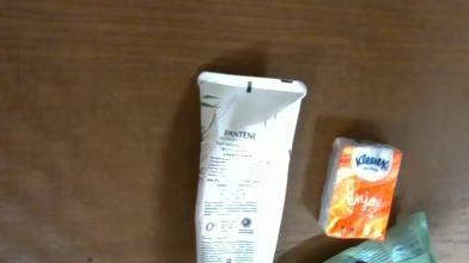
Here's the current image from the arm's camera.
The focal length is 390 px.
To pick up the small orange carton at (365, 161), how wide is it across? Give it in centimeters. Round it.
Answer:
5 cm.
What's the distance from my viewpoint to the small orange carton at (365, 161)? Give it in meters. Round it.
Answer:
0.29 m.
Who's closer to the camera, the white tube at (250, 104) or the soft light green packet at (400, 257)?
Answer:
The white tube.
